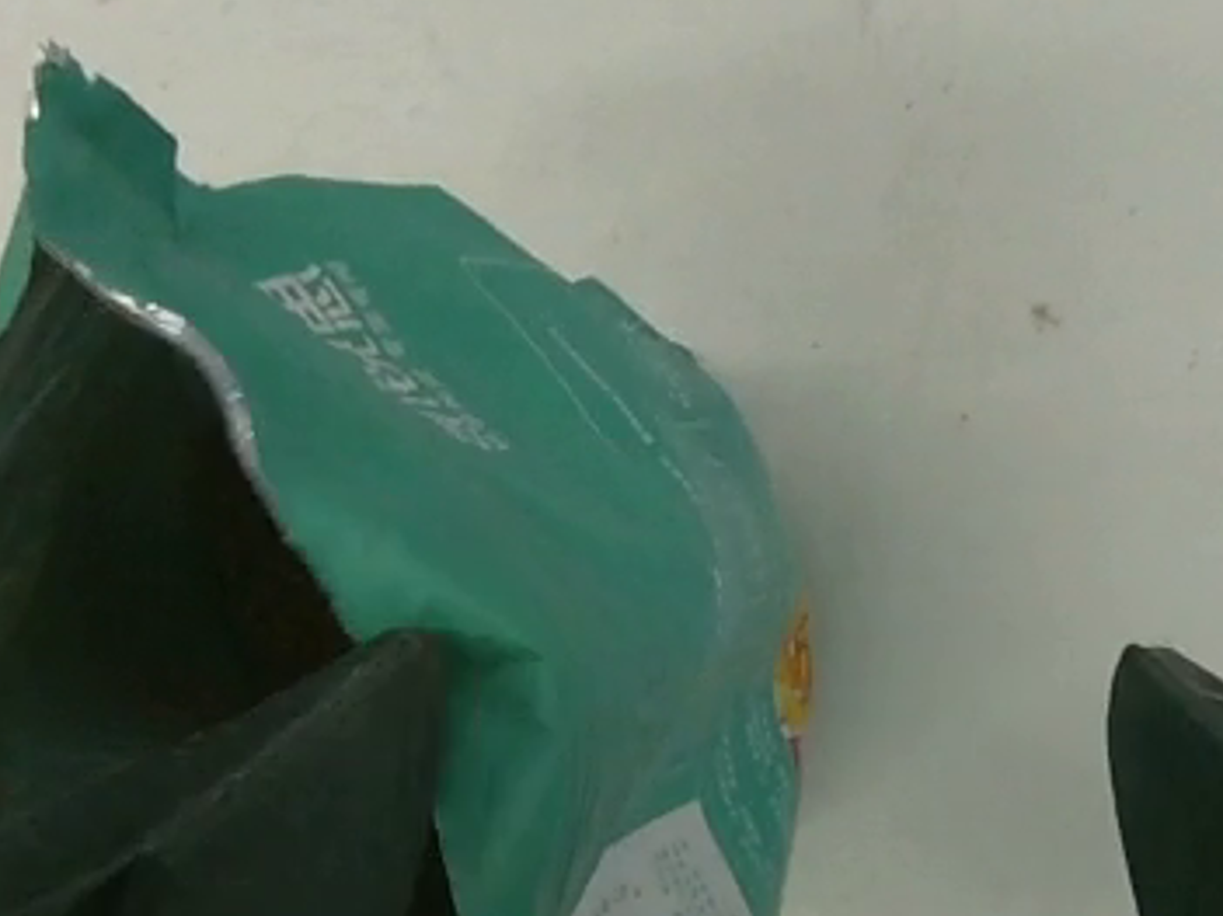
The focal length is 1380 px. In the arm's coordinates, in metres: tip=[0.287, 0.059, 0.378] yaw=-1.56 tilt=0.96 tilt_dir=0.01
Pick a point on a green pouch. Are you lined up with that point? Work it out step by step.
Green pouch: at (486, 458)
Where the gripper would land if lowered vertically: (778, 633)
Gap right in the image ≈ -0.041 m
Gap up in the image ≈ 0.026 m
Image right, in the arm's axes = (cos(yaw), sin(yaw)) = (cos(-1.56), sin(-1.56)) = (0.011, -1.000)
Image up, in the arm's axes = (-sin(yaw), cos(yaw)) = (1.000, 0.011)
Move = gap right · image right + gap up · image up = -0.041 · (0.011, -1.000) + 0.026 · (1.000, 0.011) = (0.026, 0.041) m
New position = tip + move = (0.287, 0.059) + (0.026, 0.041) = (0.313, 0.100) m
Distance to move = √(0.026² + 0.041²) = 0.049 m
Lined up (within 0.02 m)? 0.049 ≥ 0.02, so no
